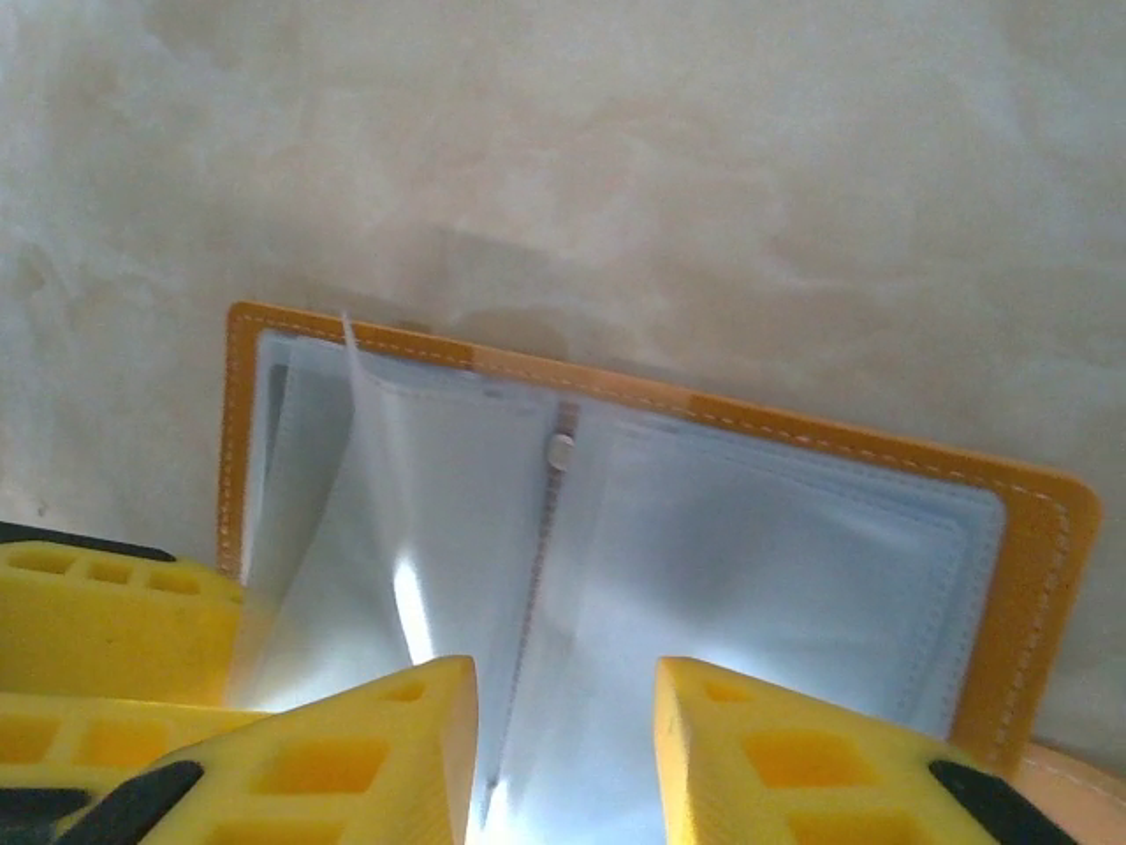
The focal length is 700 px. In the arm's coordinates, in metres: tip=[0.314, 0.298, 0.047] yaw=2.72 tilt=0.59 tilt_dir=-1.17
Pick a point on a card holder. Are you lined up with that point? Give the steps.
Card holder: pixel (572, 520)
Going straight down, the gripper lands at: (633, 630)
Offset right in the picture ≈ -0.010 m
Offset up in the picture ≈ 0.018 m
Picture right, in the arm's axes = (cos(yaw), sin(yaw)) = (cos(2.72), sin(2.72)) = (-0.912, 0.409)
Picture up, in the arm's axes = (-sin(yaw), cos(yaw)) = (-0.409, -0.912)
Move = offset right * picture right + offset up * picture up = -0.010 * (-0.912, 0.409) + 0.018 * (-0.409, -0.912) = (0.002, -0.021) m
Goal = tip + move = (0.314, 0.298) + (0.002, -0.021) = (0.316, 0.277) m
Distance to move = sqrt(0.002^2 + (-0.021)^2) = 0.021 m
Lined up (within 0.02 m)? 0.021 >= 0.02, so no
